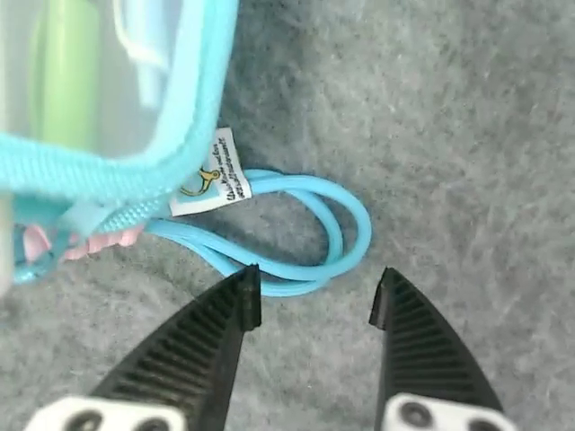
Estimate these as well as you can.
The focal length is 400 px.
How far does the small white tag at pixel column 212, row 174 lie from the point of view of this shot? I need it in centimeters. roughly 15.3 centimetres
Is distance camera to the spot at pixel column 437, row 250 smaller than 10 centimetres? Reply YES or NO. NO
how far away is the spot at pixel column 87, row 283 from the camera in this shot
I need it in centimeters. roughly 15.8 centimetres
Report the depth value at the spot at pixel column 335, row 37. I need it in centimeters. roughly 15.2 centimetres
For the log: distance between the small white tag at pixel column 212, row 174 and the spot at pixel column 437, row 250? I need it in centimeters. roughly 9.8 centimetres
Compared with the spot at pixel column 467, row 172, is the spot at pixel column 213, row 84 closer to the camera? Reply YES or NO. YES
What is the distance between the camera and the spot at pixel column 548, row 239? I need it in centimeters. roughly 17.4 centimetres
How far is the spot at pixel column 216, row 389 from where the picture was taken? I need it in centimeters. roughly 8.8 centimetres
